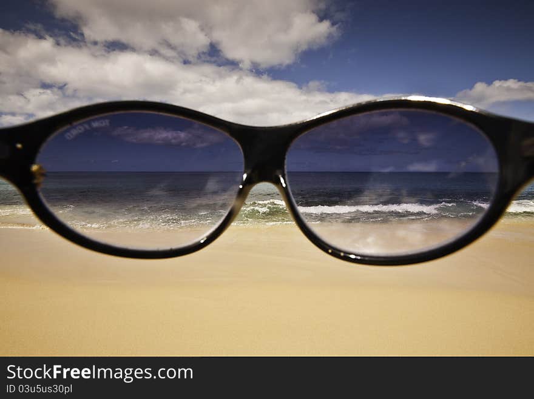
Q1. How far off is the sunglasses nose bridge located at column 265, row 154 from whoever took this picture (centimeters)? No need to be exact.
A1. approximately 9 cm

